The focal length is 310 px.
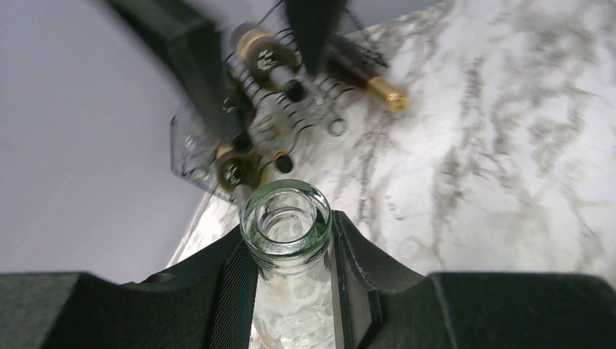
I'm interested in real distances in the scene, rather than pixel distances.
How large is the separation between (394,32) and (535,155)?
362 mm

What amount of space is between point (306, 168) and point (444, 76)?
0.25m

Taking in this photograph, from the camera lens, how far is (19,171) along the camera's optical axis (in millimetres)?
498

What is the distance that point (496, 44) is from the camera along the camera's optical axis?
414 millimetres

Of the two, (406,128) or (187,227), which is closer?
(406,128)

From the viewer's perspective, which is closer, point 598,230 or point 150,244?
point 598,230

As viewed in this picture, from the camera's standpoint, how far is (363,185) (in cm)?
43.9

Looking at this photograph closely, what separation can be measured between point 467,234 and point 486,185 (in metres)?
0.06

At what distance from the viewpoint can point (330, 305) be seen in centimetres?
14.4

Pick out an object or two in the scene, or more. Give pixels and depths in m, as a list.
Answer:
- wine bottle (285,219): 0.113 m

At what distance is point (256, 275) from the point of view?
0.388ft

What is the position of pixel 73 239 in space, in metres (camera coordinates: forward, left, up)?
(0.552, 0.422, -0.109)

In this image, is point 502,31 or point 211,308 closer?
point 211,308

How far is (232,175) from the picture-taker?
54.7cm

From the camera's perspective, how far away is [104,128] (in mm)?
577

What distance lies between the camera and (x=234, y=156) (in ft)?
1.83

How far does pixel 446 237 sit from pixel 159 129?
577mm

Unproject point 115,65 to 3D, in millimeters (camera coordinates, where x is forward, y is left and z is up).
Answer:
(583, 367, 210)
